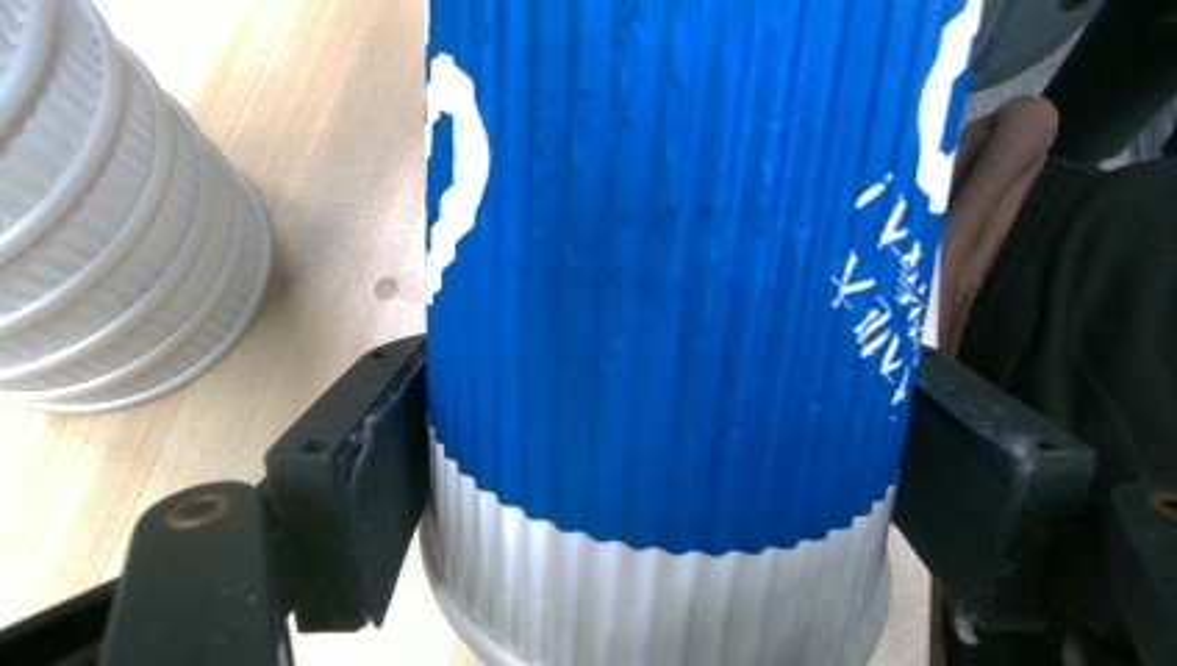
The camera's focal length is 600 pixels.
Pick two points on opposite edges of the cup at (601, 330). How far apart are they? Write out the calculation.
Actual size ~ 5.2 cm
Endpoints: (428, 329), (919, 334)
Apparent size = sqrt((919 - 428)**2 + (334 - 329)**2) = 491 px
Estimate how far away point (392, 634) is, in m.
0.136
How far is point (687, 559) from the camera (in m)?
0.060
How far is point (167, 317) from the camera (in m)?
0.133
